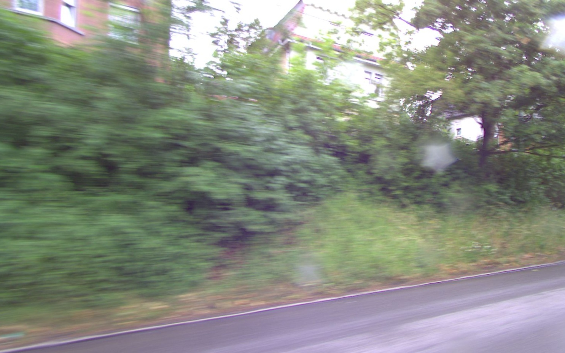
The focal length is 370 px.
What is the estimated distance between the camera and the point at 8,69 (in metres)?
6.65

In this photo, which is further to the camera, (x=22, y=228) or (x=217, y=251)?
(x=217, y=251)

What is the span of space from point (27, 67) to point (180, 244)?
409 cm

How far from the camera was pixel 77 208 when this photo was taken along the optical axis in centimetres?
570

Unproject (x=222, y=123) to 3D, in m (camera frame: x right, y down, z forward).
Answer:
(-1.04, -0.90, 6.79)

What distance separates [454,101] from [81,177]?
809 centimetres

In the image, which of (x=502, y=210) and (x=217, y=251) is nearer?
(x=217, y=251)

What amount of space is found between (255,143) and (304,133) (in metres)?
2.57

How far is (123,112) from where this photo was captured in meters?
6.22

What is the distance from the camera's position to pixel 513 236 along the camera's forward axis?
31.6 feet

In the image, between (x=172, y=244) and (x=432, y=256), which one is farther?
(x=432, y=256)

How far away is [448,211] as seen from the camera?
10.4m

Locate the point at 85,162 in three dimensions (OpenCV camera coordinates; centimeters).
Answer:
(-285, -19, 576)

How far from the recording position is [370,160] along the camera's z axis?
10.0m

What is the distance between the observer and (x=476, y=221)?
32.9 feet

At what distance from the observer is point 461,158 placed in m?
11.2

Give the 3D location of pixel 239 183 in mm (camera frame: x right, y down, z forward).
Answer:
(-796, 128, 7194)

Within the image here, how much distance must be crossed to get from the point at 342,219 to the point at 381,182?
2499 mm

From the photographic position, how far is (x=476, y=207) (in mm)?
10628

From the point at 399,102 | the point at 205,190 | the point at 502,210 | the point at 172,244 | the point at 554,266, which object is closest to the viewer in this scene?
the point at 172,244

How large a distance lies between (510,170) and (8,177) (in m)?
13.1

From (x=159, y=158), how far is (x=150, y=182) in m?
0.39

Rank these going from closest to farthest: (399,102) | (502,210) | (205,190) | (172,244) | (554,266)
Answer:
(172,244) → (205,190) → (554,266) → (399,102) → (502,210)
